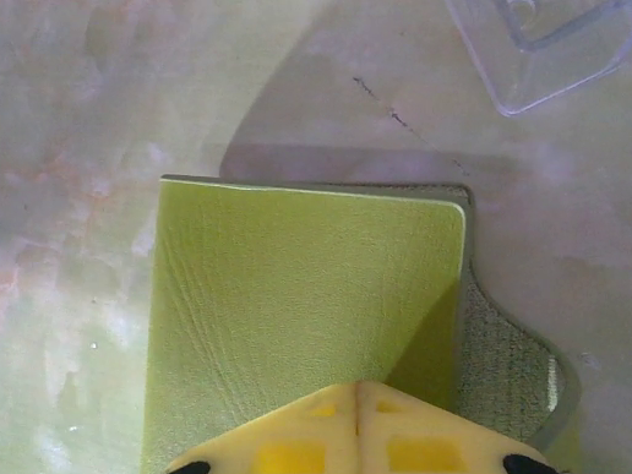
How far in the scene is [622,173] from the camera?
0.289ft

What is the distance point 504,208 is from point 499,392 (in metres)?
0.038

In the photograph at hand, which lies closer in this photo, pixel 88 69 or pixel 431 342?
pixel 431 342

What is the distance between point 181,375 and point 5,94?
12.5 cm

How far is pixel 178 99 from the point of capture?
137 mm

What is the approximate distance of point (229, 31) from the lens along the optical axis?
12.9cm

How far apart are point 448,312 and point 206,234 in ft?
0.186

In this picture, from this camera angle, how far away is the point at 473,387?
9.9 centimetres

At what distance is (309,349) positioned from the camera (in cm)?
10.1

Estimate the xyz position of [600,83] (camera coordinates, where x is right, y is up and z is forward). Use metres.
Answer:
(0.057, 0.030, 0.090)

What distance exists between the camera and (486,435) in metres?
0.069

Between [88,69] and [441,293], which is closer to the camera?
[441,293]

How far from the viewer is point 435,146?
104mm

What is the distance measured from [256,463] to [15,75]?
16.2 cm

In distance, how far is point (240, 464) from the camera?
0.218 ft

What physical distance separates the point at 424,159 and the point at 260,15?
60mm

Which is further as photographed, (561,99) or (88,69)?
(88,69)

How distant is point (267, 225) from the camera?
0.104m

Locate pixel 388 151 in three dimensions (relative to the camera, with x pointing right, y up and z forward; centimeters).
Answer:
(1.7, 2.0, 10.9)

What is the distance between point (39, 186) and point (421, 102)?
12.9 centimetres

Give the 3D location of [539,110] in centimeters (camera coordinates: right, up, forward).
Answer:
(4.6, 2.6, 9.5)
